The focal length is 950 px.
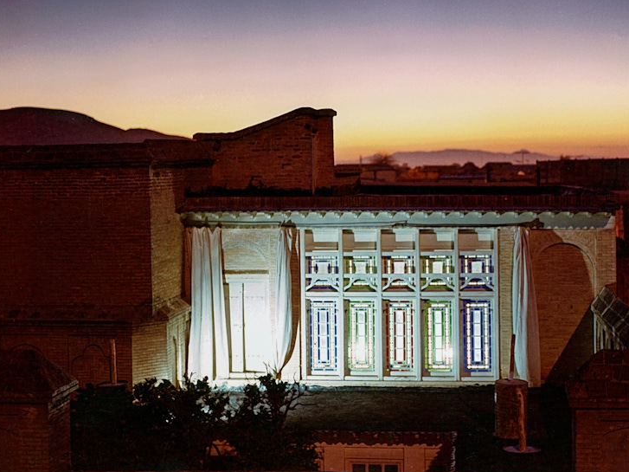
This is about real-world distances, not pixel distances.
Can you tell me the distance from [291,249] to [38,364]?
35.4 ft

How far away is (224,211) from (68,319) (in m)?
3.88

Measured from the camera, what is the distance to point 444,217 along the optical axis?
20187 mm

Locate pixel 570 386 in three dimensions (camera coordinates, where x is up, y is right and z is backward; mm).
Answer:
(-1593, 2710, -10030)

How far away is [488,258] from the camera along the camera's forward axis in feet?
67.0

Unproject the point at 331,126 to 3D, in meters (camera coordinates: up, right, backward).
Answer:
(2.64, 0.42, -23.06)

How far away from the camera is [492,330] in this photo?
800 inches

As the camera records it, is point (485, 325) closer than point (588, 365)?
No

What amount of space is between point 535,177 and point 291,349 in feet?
131

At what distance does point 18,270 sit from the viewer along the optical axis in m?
19.8

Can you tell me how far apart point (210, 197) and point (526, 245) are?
678 centimetres

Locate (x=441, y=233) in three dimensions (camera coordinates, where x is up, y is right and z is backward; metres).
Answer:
(0.06, 2.73, -20.41)

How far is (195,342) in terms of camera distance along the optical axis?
67.7ft

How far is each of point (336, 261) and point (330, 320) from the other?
1290mm

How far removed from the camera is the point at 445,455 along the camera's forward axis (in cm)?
1659

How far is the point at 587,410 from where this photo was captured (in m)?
10.0

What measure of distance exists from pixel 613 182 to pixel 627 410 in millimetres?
41070

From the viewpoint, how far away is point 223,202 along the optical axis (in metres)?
20.5

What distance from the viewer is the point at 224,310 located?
67.9ft
